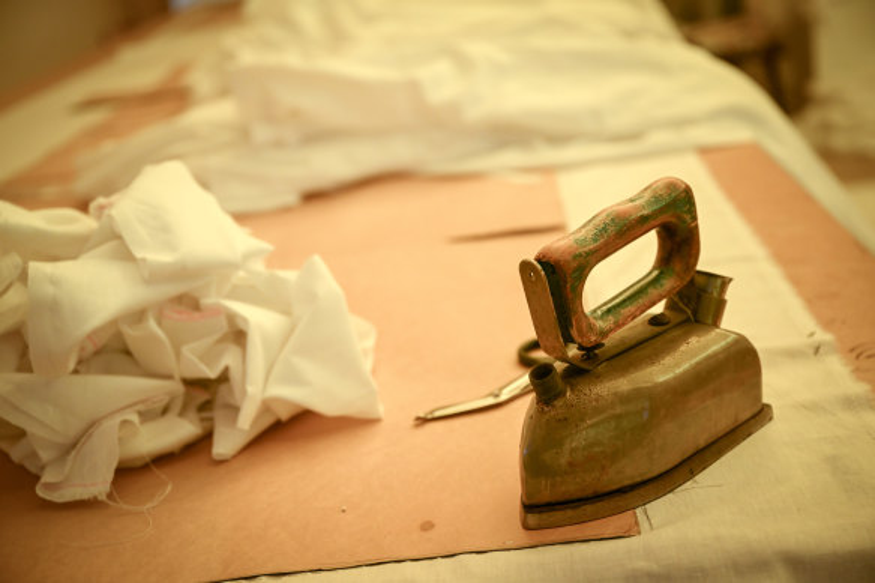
**how far away is the antique iron from the camera in this shot**
The range from the camera to the antique iron is 675mm.

**Where along the depth axis is the iron's wooden handle seen at (611, 238), counting from the camera?**
The camera is separated from the iron's wooden handle seen at (611, 238) by 670mm.

**i need the depth for the iron's metal soleplate**
The iron's metal soleplate appears at a camera distance of 666mm.

**What's the camera-distance offset of the surface at (455, 311) beyond the surface at (472, 425)?**
Relative to the surface at (472, 425), the surface at (455, 311) is further back by 150mm.

**Measure how far the iron's wooden handle seen at (611, 238) and the antique iron seen at (631, 368) are from each other.**
The iron's wooden handle seen at (611, 238) and the antique iron seen at (631, 368) sit about 71mm from each other.

**Given 1500mm, is the surface at (832, 298) nearer the camera than that?**
Yep

**camera to the surface at (475, 344) distance pls**
From where the picture was taken, the surface at (475, 344) is about 853mm away.

**what's the real distance the iron's metal soleplate seen at (644, 487) to the surface at (472, 425)**
The iron's metal soleplate seen at (644, 487) and the surface at (472, 425) sit about 130mm from each other.

